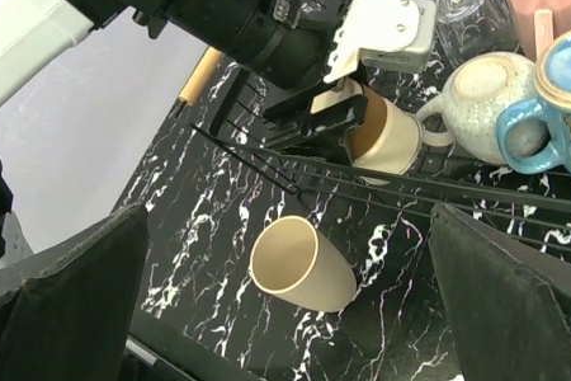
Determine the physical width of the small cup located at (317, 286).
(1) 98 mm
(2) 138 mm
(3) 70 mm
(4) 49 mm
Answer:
3
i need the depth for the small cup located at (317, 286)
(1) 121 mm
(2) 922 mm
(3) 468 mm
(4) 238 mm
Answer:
3
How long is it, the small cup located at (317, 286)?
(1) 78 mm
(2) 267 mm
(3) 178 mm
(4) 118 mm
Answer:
4
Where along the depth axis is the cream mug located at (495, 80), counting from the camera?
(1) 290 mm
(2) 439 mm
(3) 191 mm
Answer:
2
